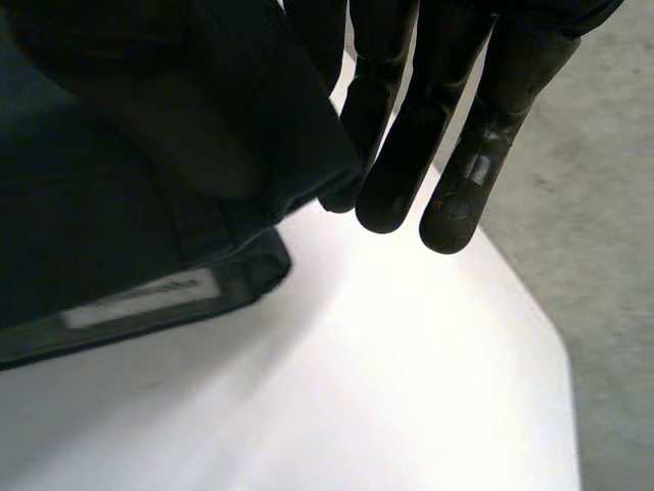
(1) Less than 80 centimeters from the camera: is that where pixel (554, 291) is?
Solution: yes
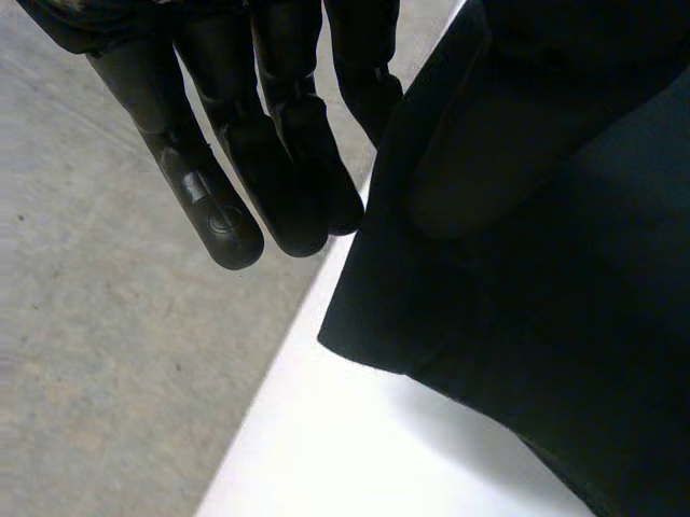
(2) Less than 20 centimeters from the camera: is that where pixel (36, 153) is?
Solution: no
